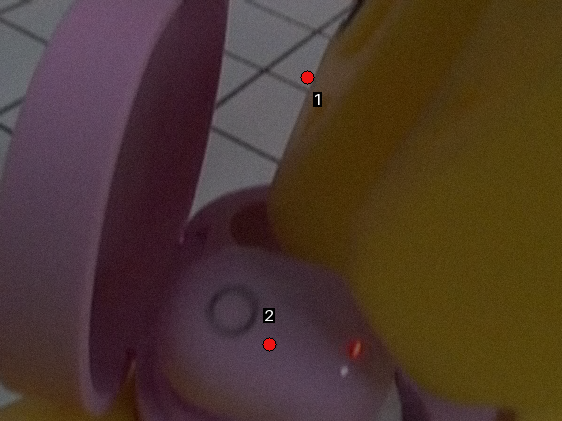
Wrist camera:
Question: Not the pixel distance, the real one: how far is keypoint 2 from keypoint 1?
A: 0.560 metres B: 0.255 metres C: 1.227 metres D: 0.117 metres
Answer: A

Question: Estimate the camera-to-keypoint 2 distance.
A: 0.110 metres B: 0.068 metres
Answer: B

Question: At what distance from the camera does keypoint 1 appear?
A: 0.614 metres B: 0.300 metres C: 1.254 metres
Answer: A

